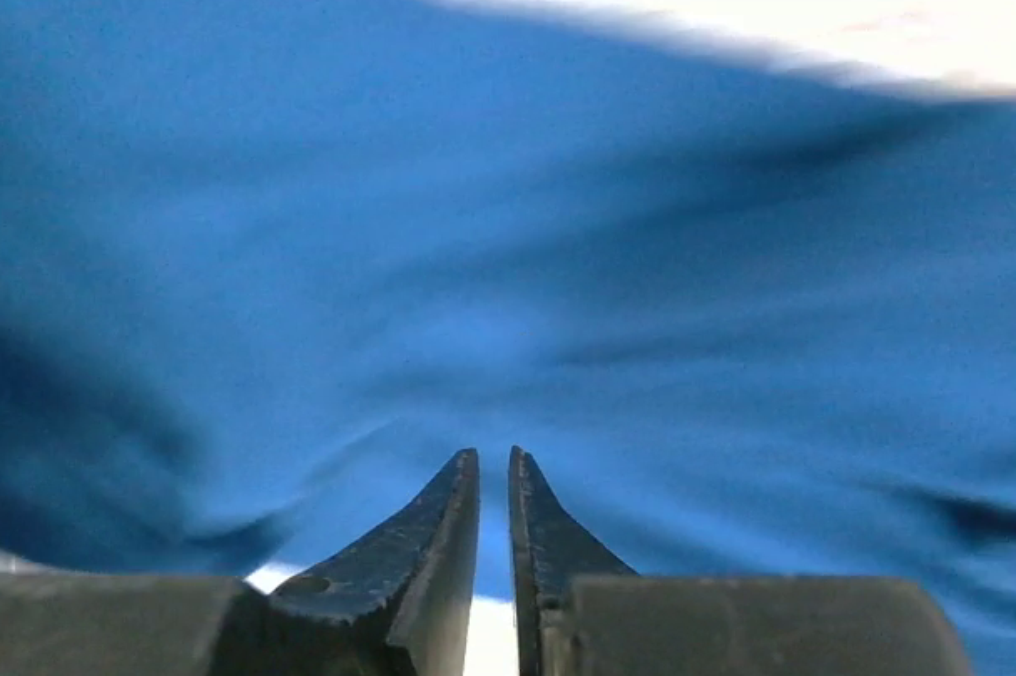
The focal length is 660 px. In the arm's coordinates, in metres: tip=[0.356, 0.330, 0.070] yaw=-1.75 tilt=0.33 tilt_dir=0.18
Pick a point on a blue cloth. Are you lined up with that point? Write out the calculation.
Blue cloth: pixel (311, 242)
Going straight down, the gripper lands at: (519, 359)
Error right in the image ≈ -0.056 m
Error up in the image ≈ 0.034 m
Image right, in the arm's axes = (cos(yaw), sin(yaw)) = (cos(-1.75), sin(-1.75)) = (-0.178, -0.984)
Image up, in the arm's axes = (-sin(yaw), cos(yaw)) = (0.984, -0.178)
Move = error right · image right + error up · image up = -0.056 · (-0.178, -0.984) + 0.034 · (0.984, -0.178) = (0.043, 0.049) m
Goal = tip + move = (0.356, 0.330) + (0.043, 0.049) = (0.399, 0.379) m
Length of the move = √(0.043² + 0.049²) = 0.065 m
Lined up (within 0.02 m)? 0.065 ≥ 0.02, so no
